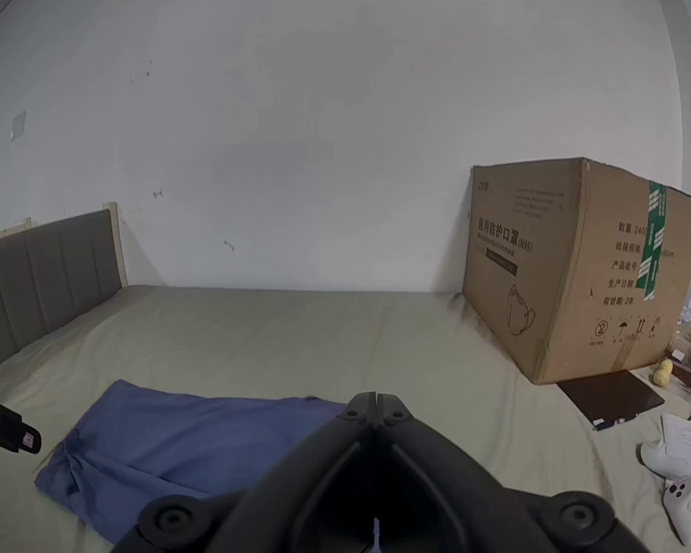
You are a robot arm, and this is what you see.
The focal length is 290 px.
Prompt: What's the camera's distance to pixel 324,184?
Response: 40.2 inches

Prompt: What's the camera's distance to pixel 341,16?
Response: 32.0 inches

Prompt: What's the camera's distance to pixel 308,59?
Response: 34.6 inches

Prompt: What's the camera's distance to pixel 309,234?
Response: 42.4 inches

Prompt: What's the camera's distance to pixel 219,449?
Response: 15.6 inches

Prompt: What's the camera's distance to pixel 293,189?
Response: 40.5 inches

